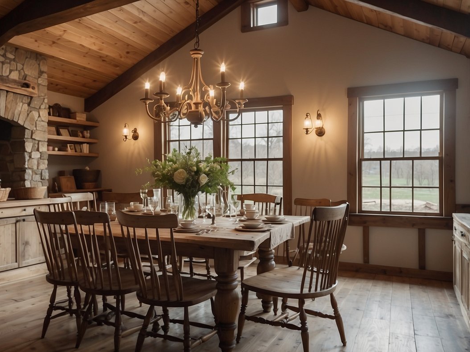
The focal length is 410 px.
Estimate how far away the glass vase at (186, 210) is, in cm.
336.1
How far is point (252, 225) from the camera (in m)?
2.971
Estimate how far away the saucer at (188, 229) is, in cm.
293.9
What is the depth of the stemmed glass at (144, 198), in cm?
366.0
